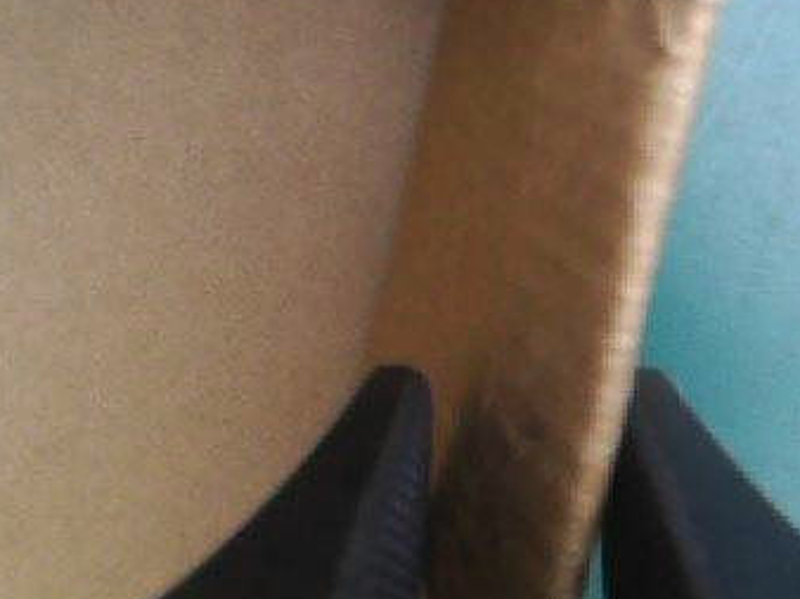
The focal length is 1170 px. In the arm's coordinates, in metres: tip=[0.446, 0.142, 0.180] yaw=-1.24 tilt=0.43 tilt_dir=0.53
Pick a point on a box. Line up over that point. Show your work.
Box: at (200, 81)
Going straight down, the gripper lands at: (517, 451)
Gap right in the picture ≈ -0.061 m
Gap up in the picture ≈ 0.046 m
Picture right, in the arm's axes = (cos(yaw), sin(yaw)) = (cos(-1.24), sin(-1.24)) = (0.325, -0.946)
Picture up, in the arm's axes = (-sin(yaw), cos(yaw)) = (0.946, 0.325)
Move = gap right × picture right + gap up × picture up = -0.061 × (0.325, -0.946) + 0.046 × (0.946, 0.325) = (0.024, 0.073) m
Target = tip + move = (0.446, 0.142) + (0.024, 0.073) = (0.470, 0.215) m
Distance to move = √(0.024² + 0.073²) = 0.077 m
Already lined up (within 0.02 m)? 0.077 ≥ 0.02, so no
